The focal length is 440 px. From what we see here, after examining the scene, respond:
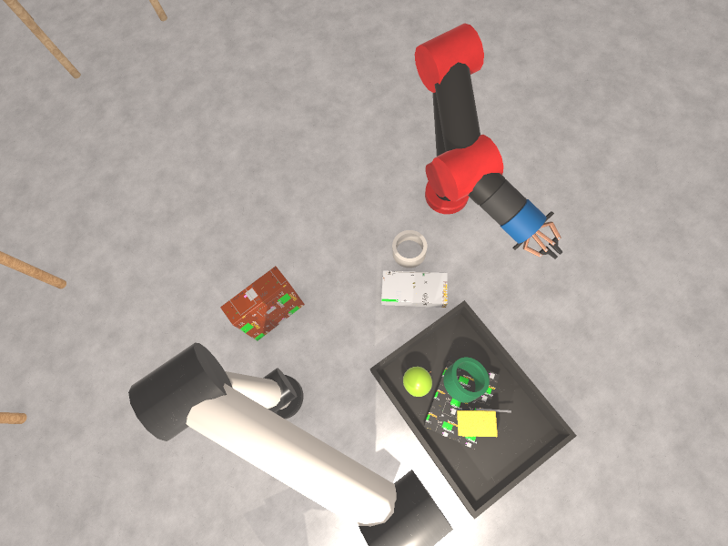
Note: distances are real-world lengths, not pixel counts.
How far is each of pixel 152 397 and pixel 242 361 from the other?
2.247ft

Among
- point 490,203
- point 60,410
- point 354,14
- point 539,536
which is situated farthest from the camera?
point 354,14

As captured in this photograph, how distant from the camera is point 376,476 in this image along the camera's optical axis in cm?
55.9

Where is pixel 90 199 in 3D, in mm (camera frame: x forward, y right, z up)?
(1406, -873, 234)

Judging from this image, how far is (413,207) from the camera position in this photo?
1318mm

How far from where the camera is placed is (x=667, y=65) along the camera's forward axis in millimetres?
1429

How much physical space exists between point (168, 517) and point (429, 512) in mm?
846

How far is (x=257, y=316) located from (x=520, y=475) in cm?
71.2

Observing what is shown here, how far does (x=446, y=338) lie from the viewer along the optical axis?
1177 millimetres

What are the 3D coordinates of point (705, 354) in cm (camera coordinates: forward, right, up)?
(112.1, 87.0, -20.7)

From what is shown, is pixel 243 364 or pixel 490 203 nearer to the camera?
pixel 490 203

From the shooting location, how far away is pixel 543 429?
108.5 cm

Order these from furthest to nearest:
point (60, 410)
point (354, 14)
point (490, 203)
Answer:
point (354, 14), point (60, 410), point (490, 203)

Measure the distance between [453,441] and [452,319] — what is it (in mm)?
309

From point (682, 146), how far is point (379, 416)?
1204 millimetres

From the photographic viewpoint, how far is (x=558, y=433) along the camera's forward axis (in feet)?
3.543

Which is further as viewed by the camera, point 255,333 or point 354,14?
point 354,14

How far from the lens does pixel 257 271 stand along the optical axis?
1.283 meters

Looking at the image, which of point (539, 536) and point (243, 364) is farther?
point (243, 364)

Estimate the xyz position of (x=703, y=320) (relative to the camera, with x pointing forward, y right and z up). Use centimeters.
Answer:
(115.0, 88.7, -12.5)

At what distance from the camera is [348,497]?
52.9cm

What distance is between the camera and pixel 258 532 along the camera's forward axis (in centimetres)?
105.4

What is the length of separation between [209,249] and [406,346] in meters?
0.656
